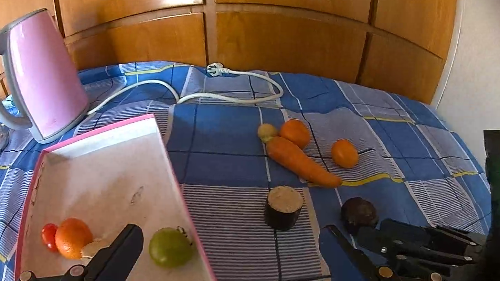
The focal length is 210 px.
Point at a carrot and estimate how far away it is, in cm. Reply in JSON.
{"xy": [283, 151], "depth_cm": 24.0}
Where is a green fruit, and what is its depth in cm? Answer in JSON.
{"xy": [170, 248], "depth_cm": 14.2}
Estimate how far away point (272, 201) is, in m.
0.183
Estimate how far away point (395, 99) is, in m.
0.407
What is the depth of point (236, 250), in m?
0.173
